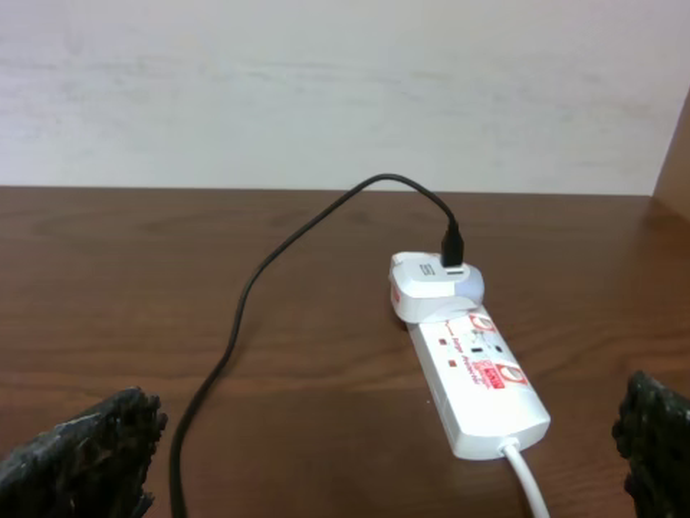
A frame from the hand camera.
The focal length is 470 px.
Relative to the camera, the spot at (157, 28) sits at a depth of 19.9 inches.
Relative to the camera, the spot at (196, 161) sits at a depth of 23.0 inches.
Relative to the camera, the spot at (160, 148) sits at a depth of 22.5 inches.
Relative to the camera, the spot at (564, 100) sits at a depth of 23.0 inches.
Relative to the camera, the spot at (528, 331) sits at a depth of 15.4 inches.
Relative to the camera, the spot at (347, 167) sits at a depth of 23.8 inches.
